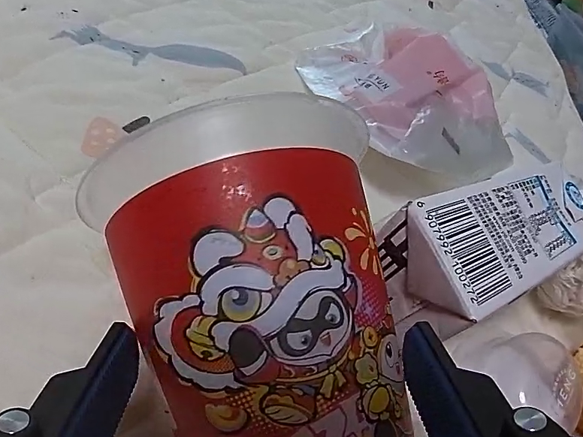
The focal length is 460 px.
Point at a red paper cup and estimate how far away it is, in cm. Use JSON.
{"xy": [234, 213], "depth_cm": 9.7}
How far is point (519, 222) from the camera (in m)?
0.141
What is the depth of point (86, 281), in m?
0.152
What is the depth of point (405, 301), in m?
0.138
